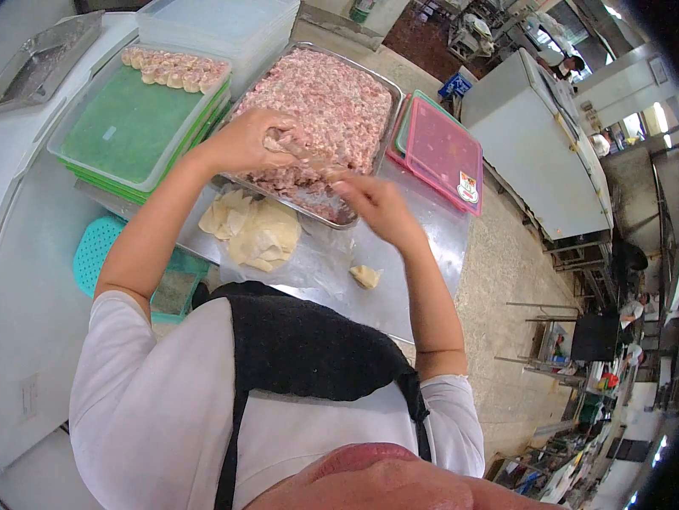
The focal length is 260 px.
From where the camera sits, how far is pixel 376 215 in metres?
0.320

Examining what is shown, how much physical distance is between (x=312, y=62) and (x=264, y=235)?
0.466 m

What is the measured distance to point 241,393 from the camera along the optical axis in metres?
0.172

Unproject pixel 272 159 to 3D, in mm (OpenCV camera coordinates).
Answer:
(-72, -107, 269)

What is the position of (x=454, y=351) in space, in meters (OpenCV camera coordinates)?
(0.186, 0.152, 0.368)

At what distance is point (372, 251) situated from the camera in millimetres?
596

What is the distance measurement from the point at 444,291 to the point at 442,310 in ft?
0.091

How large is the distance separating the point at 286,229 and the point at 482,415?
8.354 ft

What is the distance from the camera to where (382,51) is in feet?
6.382

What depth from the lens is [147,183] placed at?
293mm

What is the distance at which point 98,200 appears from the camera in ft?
1.279

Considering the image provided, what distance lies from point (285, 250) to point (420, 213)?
1.170ft

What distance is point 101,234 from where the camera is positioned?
1.821 ft

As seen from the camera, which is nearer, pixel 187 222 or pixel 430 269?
pixel 430 269

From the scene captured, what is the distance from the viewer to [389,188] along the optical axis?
0.312m

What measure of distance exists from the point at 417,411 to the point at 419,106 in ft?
2.512

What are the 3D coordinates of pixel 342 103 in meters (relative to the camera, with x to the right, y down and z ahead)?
(0.016, -0.352, 0.539)

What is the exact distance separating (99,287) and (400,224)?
383 mm

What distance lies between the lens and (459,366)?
343mm

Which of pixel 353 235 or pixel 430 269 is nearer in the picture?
pixel 430 269

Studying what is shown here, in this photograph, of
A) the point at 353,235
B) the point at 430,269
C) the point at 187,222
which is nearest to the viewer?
the point at 430,269

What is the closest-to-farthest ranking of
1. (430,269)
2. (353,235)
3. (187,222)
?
(430,269)
(187,222)
(353,235)
